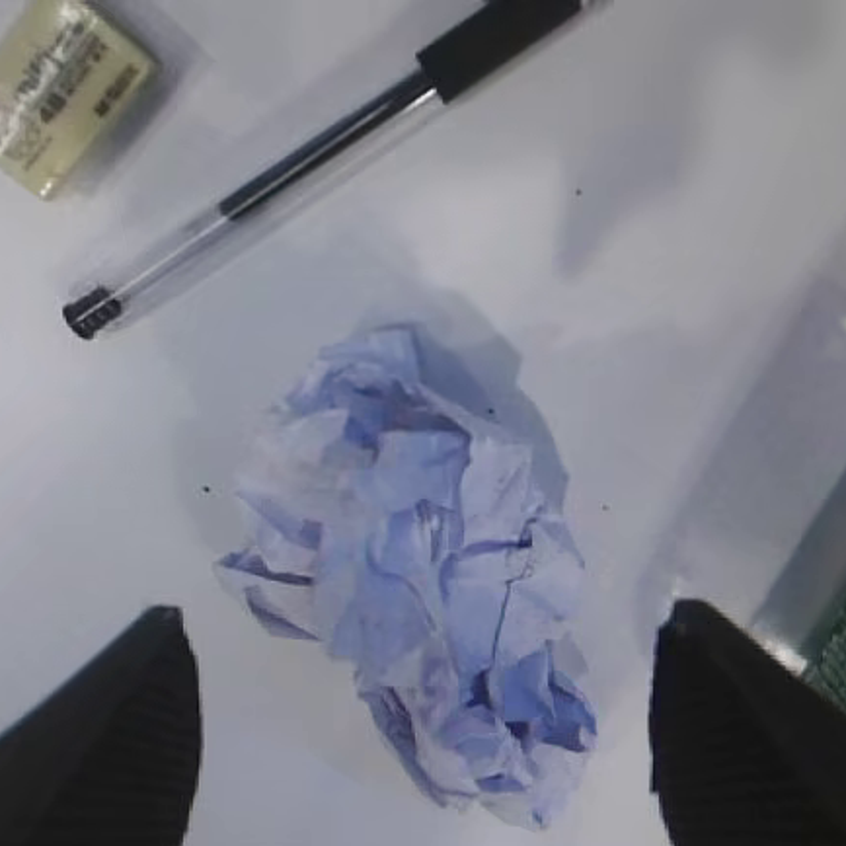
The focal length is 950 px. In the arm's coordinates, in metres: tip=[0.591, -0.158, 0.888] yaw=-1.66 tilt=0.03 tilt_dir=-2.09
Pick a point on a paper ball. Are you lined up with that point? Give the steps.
Paper ball: pixel (418, 548)
Spot straight below the gripper: (408, 476)
Gap right in the image ≈ 0.002 m
Gap up in the image ≈ -0.008 m
Image right, in the arm's axes = (cos(yaw), sin(yaw)) = (cos(-1.66), sin(-1.66)) = (-0.089, -0.996)
Image up, in the arm's axes = (-sin(yaw), cos(yaw)) = (0.996, -0.089)
Move = gap right × image right + gap up × image up = 0.002 × (-0.089, -0.996) + (-0.008) × (0.996, -0.089) = (-0.008, -0.001) m
Target = tip + move = (0.591, -0.158) + (-0.008, -0.001) = (0.583, -0.159) m
Length of the move = √((-0.008)² + (-0.001)²) = 0.008 m
Lined up (within 0.02 m)? 0.008 < 0.02, so yes
